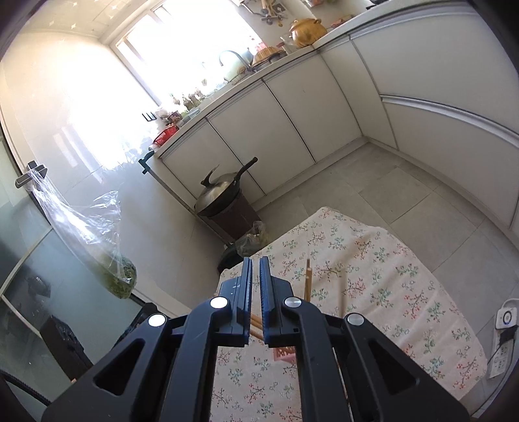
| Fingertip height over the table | 32.9 centimetres |
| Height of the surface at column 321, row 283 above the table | 0.0 centimetres |
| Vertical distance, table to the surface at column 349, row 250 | 0.0 centimetres |
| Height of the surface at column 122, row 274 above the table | 32.9 centimetres |
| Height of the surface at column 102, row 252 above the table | 39.0 centimetres |
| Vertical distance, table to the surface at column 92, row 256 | 40.4 centimetres |
